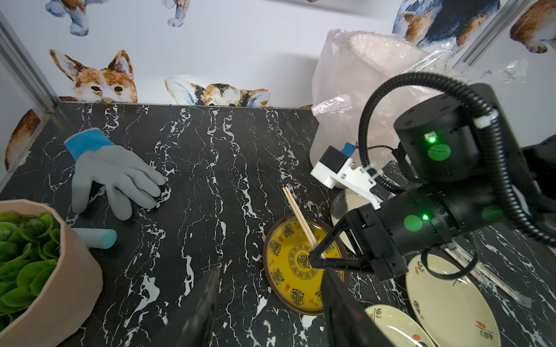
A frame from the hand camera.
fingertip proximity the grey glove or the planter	planter
